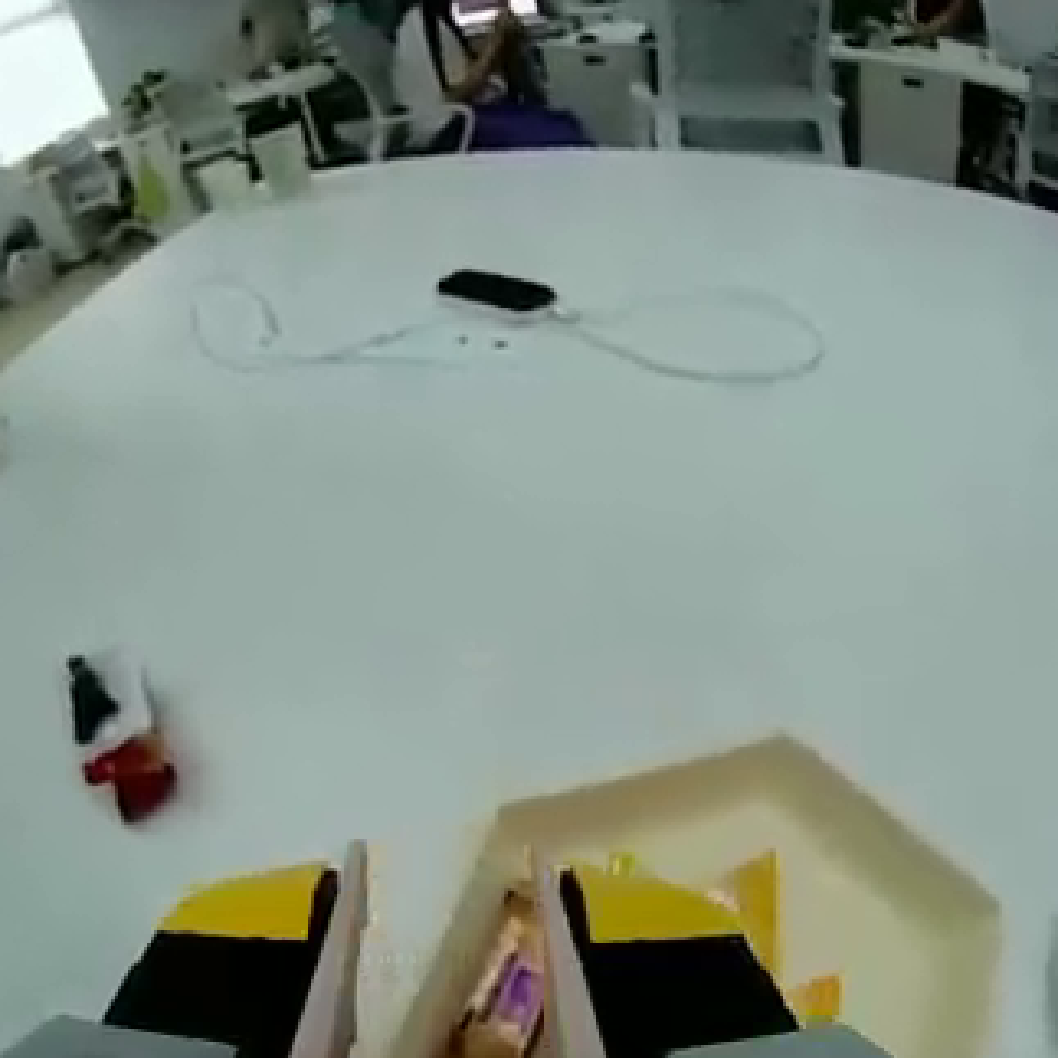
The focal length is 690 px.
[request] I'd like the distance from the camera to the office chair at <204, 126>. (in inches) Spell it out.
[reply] one hundred twenty-one inches
